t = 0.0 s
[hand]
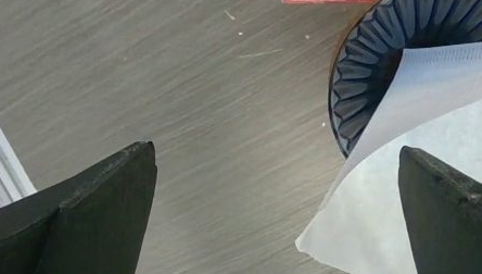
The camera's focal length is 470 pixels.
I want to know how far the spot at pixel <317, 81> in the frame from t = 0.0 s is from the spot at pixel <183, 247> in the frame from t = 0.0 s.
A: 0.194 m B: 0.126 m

A

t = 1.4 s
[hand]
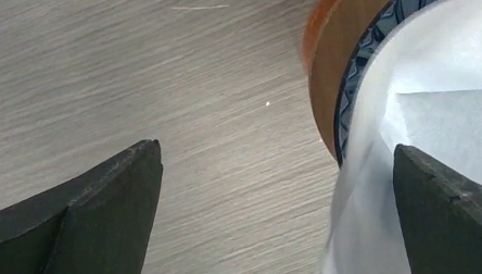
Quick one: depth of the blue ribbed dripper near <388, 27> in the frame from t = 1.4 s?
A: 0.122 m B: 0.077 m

A

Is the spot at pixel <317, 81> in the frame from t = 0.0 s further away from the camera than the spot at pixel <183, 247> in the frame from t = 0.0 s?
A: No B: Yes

A

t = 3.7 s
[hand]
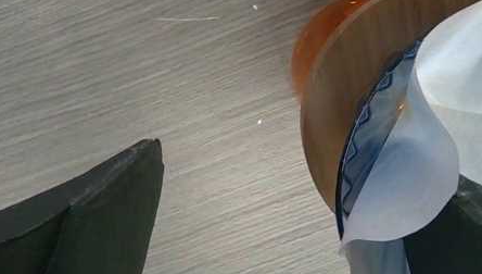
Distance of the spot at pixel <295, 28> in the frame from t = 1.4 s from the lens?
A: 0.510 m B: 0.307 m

B

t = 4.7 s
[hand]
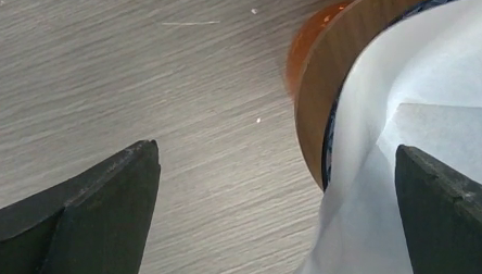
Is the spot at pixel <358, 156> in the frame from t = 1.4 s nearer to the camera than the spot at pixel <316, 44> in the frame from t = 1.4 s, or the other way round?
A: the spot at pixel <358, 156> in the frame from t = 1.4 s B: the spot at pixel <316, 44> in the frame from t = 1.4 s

A

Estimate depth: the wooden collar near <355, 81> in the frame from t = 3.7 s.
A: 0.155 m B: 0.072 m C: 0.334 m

A

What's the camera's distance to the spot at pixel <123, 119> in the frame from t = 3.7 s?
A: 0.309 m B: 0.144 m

A

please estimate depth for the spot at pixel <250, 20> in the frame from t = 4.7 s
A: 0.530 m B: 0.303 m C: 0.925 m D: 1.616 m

B

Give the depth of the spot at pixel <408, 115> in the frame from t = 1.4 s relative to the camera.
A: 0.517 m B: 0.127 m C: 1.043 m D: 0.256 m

B

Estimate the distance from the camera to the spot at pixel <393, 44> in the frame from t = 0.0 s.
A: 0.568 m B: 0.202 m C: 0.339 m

B

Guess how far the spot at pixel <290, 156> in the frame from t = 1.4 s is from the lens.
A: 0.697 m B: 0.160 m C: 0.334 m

C

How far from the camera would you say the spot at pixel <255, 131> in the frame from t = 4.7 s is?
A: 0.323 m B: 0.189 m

A

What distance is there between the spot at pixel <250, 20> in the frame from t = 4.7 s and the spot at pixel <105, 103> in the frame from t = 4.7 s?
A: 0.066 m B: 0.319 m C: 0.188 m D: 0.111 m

D

